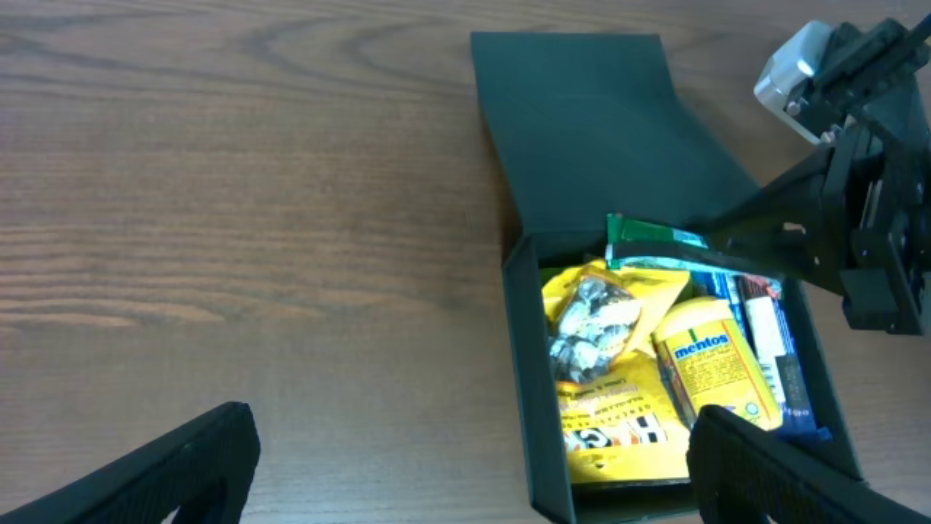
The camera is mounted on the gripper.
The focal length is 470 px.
Lining up with the yellow packet @ (x=626, y=431) — what's the left/right and up/down move for the gripper?
(1) left 10.1 cm / down 15.9 cm
(2) right 10.1 cm / up 15.9 cm
(3) left 10.1 cm / up 15.9 cm
(4) right 10.1 cm / down 15.9 cm
Answer: (4) right 10.1 cm / down 15.9 cm
I need to know whether the lid @ (x=605, y=147) is less than 18 cm from the hand's fingertips.
(1) Yes
(2) No
Answer: (2) No
With respect to the gripper, is the yellow plastic bottle located on the left or on the right?
(1) right
(2) left
Answer: (1) right
